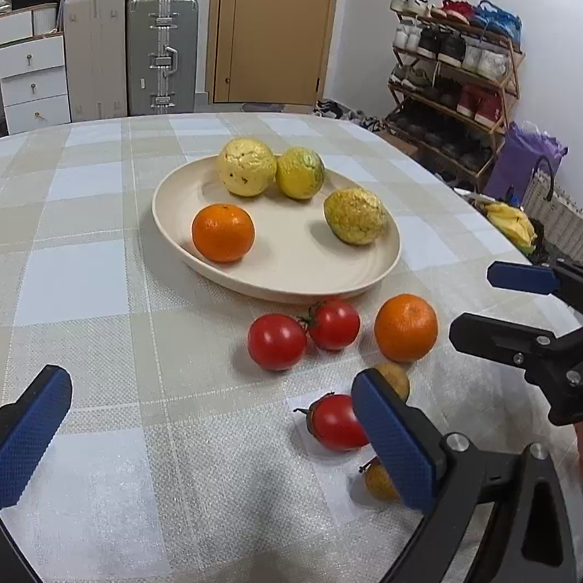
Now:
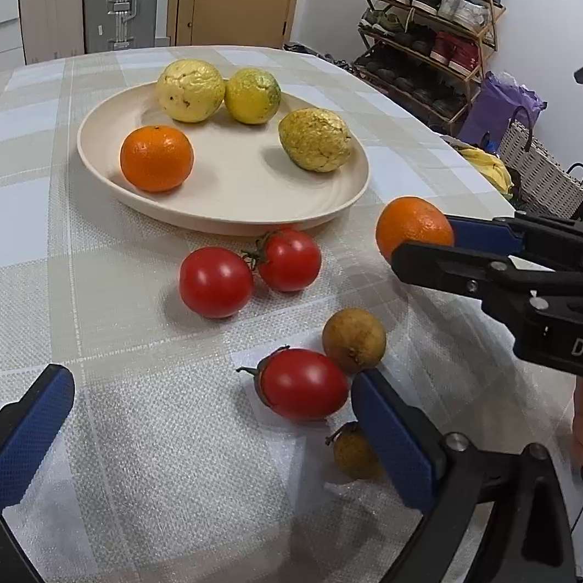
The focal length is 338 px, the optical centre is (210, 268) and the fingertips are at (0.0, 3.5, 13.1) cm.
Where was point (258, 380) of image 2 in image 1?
[309, 418]
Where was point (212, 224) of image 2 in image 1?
[272, 293]
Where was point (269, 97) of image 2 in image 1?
[315, 175]
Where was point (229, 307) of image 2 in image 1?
[287, 362]
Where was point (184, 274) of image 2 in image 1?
[252, 335]
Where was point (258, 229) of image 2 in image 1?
[310, 299]
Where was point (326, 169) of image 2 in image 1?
[363, 242]
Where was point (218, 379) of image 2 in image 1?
[276, 418]
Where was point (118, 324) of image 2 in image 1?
[195, 372]
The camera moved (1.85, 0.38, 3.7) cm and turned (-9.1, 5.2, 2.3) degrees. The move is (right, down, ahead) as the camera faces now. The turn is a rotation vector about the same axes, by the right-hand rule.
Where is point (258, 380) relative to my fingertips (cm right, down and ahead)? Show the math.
Match in image 1: (309, 418)
Lens distortion: too large to triangulate
Depth by eye ~ 12.3 cm
Right of the camera ~ 1.8 cm
Down from the camera ~ 4.3 cm
From the fingertips = (right, down, depth) - fingertips = (1.8, 4.3, 12.3) - (0.0, 3.5, 13.1) = (1.8, 0.8, -0.8) cm
Between the fingers? yes
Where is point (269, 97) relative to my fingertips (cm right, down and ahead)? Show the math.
Match in image 1: (315, 175)
Lens distortion: too large to triangulate
Depth by eye ~ 24.1 cm
Right of the camera ~ 4.7 cm
Down from the camera ~ -13.6 cm
From the fingertips = (right, down, depth) - fingertips = (4.7, -13.6, 24.1) - (0.0, 3.5, 13.1) = (4.7, -17.1, 11.0) cm
Between the fingers? no
